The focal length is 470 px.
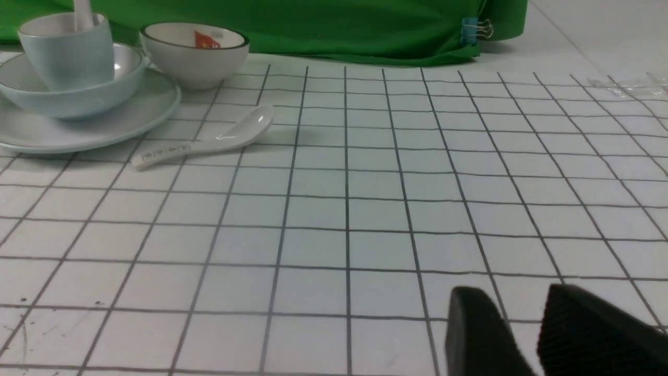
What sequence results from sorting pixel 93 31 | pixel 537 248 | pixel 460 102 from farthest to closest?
pixel 460 102 → pixel 93 31 → pixel 537 248

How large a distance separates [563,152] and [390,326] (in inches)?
10.49

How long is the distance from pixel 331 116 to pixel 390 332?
0.264 m

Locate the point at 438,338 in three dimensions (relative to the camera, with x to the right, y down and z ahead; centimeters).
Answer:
(5.4, 8.1, 27.3)

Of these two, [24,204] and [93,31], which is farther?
[93,31]

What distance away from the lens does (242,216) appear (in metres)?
0.351

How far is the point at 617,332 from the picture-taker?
0.089 m

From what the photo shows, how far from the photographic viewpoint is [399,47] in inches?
24.22

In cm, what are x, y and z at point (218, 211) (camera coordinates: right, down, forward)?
(-9.4, 1.1, 35.5)

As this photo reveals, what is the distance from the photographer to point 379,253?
1.069 feet

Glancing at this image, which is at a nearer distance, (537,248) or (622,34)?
(537,248)

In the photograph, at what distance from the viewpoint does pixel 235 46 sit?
0.524 meters

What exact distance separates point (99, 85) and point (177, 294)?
21.7 centimetres

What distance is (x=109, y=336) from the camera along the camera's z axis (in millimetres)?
266

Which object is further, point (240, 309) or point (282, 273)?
point (282, 273)

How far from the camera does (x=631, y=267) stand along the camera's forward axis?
1.065 ft

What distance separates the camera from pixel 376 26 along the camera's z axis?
24.42 inches

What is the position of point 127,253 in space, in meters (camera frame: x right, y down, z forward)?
(-0.145, 0.038, 0.318)

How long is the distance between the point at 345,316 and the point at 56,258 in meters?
0.193

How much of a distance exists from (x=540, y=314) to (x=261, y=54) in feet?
1.521

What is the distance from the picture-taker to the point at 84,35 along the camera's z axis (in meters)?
0.399

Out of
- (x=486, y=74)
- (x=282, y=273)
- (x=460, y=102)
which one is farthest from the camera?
(x=486, y=74)

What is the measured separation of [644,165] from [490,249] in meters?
0.201
